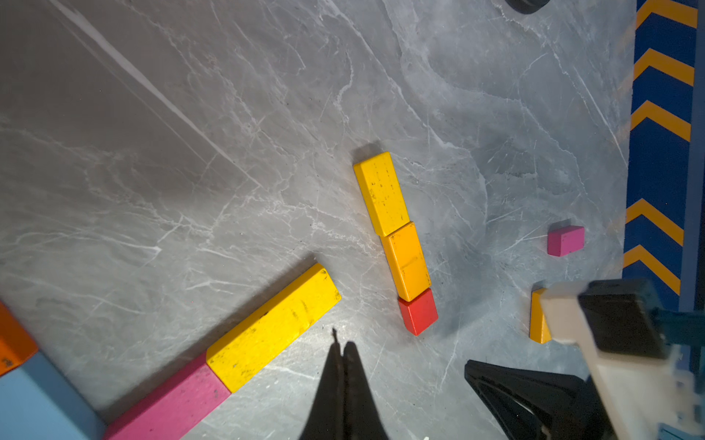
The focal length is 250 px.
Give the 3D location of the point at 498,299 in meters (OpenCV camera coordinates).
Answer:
(0.183, 0.093, 0.295)

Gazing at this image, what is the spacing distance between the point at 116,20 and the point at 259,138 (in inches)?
3.53

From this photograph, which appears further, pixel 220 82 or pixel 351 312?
pixel 351 312

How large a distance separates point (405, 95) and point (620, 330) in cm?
20.4

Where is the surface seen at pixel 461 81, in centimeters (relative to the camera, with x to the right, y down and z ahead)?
(11.6, -12.6, 24.6)

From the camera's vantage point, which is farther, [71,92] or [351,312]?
[351,312]

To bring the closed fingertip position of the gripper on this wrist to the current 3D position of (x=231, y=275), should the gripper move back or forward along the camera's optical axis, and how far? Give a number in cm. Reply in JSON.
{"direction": "forward", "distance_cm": 7.3}

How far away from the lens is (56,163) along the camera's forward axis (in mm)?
128

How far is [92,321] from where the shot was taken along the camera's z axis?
0.138 meters

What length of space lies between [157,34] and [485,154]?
292 millimetres

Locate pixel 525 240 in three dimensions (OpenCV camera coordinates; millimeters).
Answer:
(227, 28, 310)

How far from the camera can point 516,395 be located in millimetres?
197

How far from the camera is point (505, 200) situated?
288 mm

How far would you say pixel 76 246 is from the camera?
0.133 metres

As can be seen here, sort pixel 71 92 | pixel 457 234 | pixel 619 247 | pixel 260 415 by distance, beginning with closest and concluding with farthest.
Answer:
pixel 71 92 → pixel 260 415 → pixel 457 234 → pixel 619 247

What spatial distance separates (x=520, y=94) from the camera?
0.286m

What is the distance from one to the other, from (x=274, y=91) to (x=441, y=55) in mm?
164

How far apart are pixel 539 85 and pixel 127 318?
44.8 centimetres

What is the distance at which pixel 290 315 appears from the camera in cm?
17.3

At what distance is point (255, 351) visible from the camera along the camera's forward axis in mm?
165

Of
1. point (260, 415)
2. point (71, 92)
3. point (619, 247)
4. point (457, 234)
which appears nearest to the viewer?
point (71, 92)

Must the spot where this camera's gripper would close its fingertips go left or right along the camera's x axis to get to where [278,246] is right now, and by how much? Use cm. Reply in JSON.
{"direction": "left", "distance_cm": 4.9}

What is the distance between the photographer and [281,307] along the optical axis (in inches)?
6.70

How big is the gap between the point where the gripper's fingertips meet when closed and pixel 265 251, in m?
0.103

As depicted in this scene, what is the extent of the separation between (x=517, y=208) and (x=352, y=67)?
25.0cm

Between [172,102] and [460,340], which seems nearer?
[172,102]

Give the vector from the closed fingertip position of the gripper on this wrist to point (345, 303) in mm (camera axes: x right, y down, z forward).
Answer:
(0, 18, 112)
